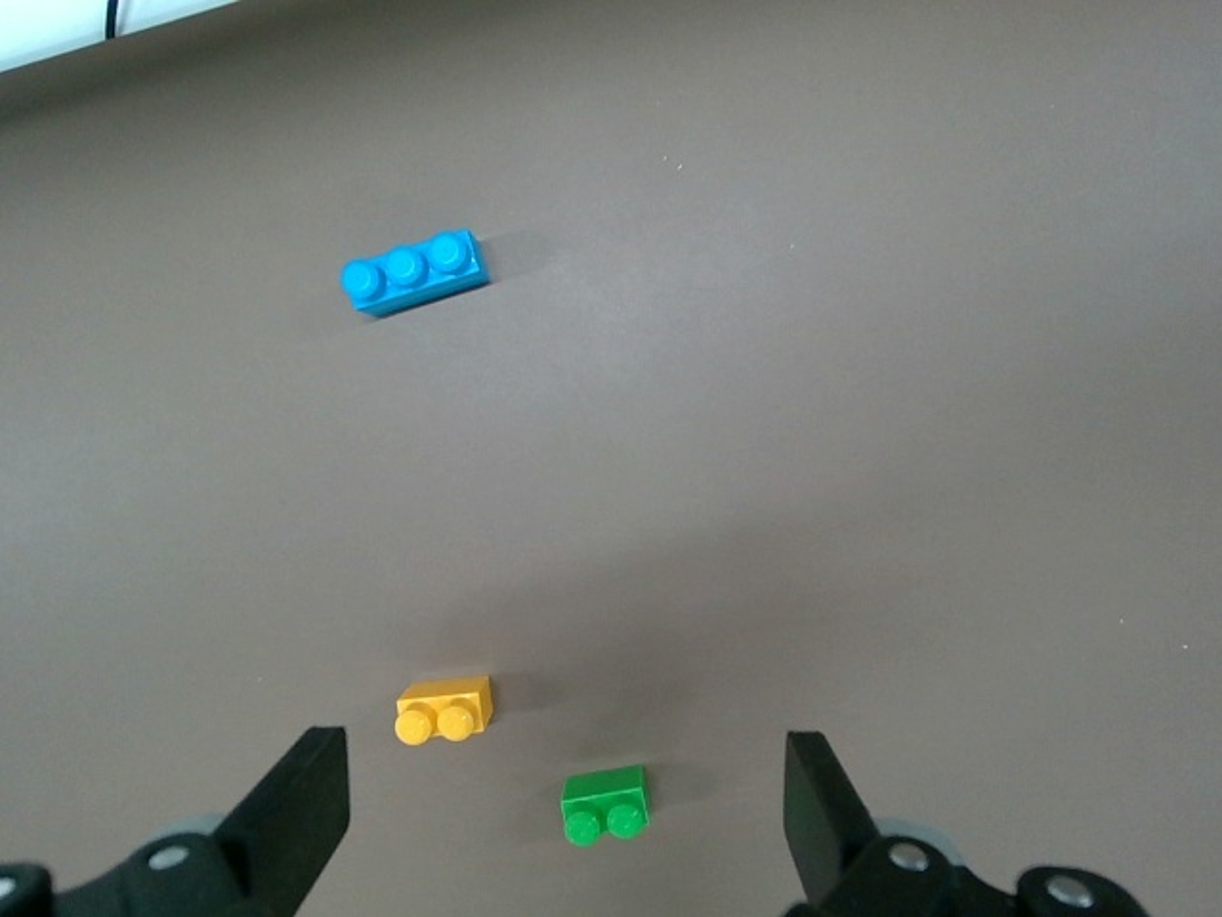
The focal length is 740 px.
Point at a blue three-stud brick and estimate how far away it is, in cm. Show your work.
Position in the image: (413, 276)
Endpoints: (349, 295), (480, 253)
Size in the image = √((480 − 349)² + (295 − 253)²) = 138 px
Actual size ≈ 9.6 cm
Distance from the camera = focal length × actual size / size in the image = 740 × 9.6 / 138 = 51.5 cm
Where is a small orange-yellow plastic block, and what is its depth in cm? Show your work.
Position in the image: (451, 707)
Endpoints: (398, 716), (491, 705)
Size in the image = √((491 − 398)² + (716 − 705)²) = 94 px
Actual size ≈ 6.7 cm
Distance from the camera = focal length × actual size / size in the image = 740 × 6.7 / 94 = 52.7 cm
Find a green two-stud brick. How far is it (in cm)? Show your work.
Position in the image: (604, 801)
Endpoints: (562, 813), (648, 799)
Size in the image = √((648 − 562)² + (813 − 799)²) = 87 px
Actual size ≈ 6.5 cm
Distance from the camera = focal length × actual size / size in the image = 740 × 6.5 / 87 = 55.3 cm
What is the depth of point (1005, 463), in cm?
55.9
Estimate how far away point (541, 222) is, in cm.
55.3
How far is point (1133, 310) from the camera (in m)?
0.547
